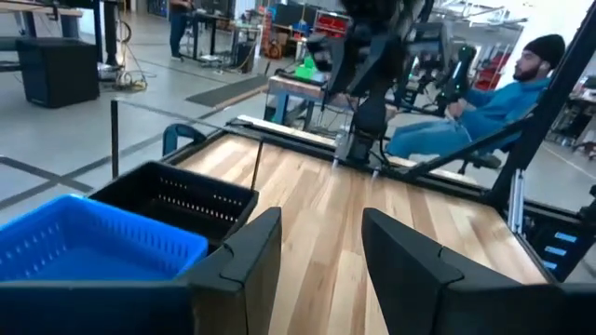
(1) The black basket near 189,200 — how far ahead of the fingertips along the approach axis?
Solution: 27.1 cm
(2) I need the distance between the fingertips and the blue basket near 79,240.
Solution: 30.4 cm
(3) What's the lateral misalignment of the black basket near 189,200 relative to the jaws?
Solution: 16.0 cm left
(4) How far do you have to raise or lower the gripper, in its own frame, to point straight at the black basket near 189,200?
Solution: 12.1 cm down
